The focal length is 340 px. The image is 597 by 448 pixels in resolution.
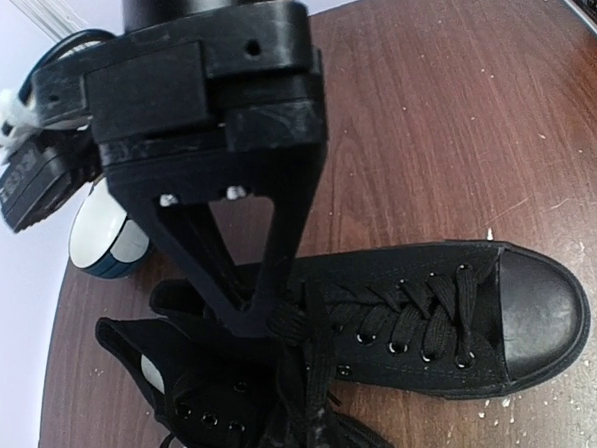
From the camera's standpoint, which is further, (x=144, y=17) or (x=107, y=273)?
(x=107, y=273)

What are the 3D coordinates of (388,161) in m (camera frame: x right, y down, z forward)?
(0.070, -0.049, 0.253)

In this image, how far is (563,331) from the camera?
4.66 inches

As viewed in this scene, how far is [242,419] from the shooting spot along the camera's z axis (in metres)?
0.162

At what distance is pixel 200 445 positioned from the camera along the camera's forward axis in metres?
0.152

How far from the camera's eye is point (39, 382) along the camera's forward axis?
0.344 meters

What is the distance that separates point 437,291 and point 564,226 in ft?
0.364

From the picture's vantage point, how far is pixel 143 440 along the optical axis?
0.766ft

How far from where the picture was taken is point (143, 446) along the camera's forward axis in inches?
9.10

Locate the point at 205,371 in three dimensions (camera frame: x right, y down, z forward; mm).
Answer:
(-55, 87, 181)

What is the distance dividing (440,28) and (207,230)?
0.332 m

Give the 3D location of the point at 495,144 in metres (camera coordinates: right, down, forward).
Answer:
(0.147, -0.060, 0.218)

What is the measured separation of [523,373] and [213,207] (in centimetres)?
28.2

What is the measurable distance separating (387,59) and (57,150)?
30.8 centimetres

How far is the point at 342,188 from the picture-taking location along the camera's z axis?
26.1 centimetres

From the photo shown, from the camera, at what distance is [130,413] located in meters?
0.253

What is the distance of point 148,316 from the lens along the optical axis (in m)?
0.293

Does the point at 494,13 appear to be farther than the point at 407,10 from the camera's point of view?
No

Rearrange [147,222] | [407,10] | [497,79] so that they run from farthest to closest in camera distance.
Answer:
[407,10] > [497,79] > [147,222]

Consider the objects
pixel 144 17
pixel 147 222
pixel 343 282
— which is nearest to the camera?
pixel 144 17

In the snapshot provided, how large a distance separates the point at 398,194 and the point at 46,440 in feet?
1.664

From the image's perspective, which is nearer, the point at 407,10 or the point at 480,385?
the point at 480,385

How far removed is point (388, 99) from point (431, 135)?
60 mm
